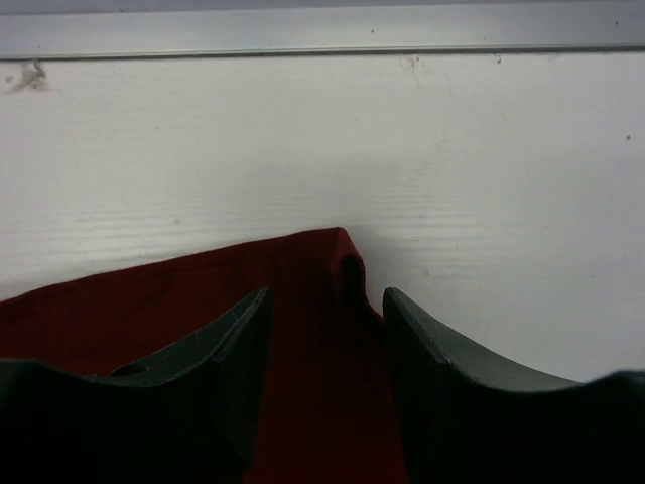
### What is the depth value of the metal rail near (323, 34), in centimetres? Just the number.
17.7

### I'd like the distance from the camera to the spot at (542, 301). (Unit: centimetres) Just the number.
17.4

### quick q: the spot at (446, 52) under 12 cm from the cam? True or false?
false

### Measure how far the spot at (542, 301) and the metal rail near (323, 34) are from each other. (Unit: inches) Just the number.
6.1

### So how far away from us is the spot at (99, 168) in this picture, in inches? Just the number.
7.0

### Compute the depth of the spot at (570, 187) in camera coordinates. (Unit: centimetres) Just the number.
17.2

